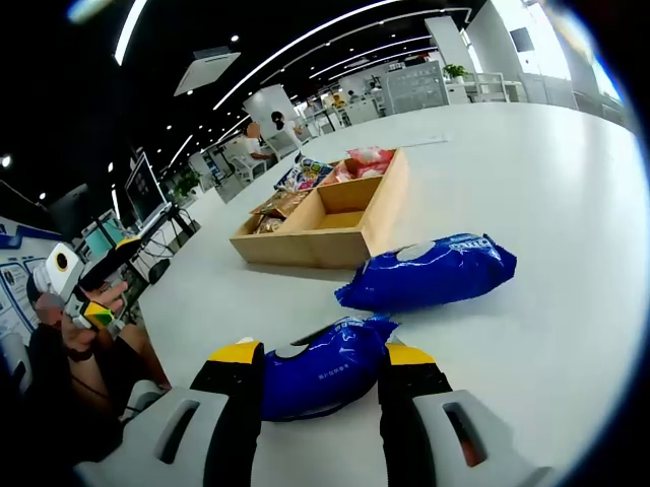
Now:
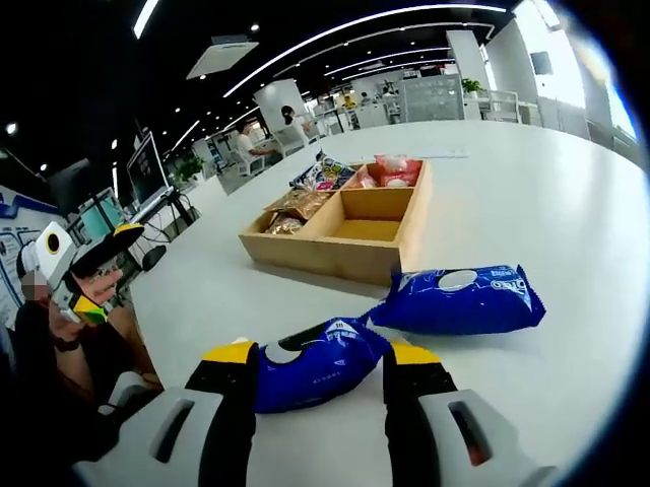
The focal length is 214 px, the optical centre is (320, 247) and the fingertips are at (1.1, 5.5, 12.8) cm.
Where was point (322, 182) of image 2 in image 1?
[303, 182]
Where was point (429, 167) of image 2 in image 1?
[402, 155]
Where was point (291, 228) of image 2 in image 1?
[274, 227]
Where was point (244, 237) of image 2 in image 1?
[234, 241]
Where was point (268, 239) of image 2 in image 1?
[253, 239]
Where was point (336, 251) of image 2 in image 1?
[311, 242]
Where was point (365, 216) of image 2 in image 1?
[343, 208]
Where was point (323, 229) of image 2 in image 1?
[301, 225]
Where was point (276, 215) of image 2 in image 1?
[262, 217]
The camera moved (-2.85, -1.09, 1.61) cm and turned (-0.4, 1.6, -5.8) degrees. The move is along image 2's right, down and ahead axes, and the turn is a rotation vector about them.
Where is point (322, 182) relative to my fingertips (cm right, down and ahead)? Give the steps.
In image 1: (303, 182)
Lens distortion: small
With the camera's turn undone = (303, 182) rotated by (0.4, -1.6, 5.8) degrees = (304, 179)
Disparity in x = 304 - 322 = -18 px
Pixels from centre = 304 - 320 = -16 px
Depth = (focal length × move right - pixels from centre × move ahead) / disparity = (214 × (-2.85) - (-16) × 1.61) / (-18) = (-609.9 - (-25.76)) / (-18) = -584.14 / (-18) = 32.5 cm
Right of the camera ≈ 0.2 cm
Down from the camera ≈ -10.3 cm
Offset = (right, down, depth) - fingertips = (0.2, -10.3, 32.5) - (1.1, 5.5, 12.8) = (-0.9, -15.8, 19.7) cm
Is that point where the fingertips would close? no
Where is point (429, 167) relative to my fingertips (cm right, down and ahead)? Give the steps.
In image 1: (402, 155)
Lens distortion: too large to triangulate
Estimated depth ≈ 26.2 cm
Right of the camera ≈ 15.4 cm
Down from the camera ≈ -11.4 cm
Offset = (right, down, depth) - fingertips = (15.4, -11.4, 26.2) - (1.1, 5.5, 12.8) = (14.3, -16.9, 13.4) cm
Is that point where the fingertips would close? no
